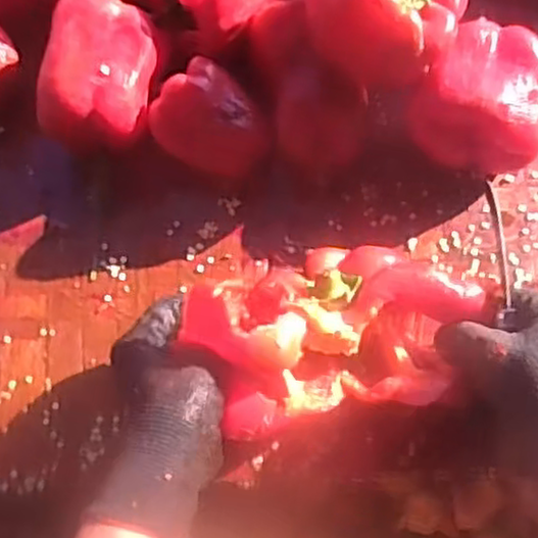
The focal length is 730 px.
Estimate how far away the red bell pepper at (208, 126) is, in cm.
47.9
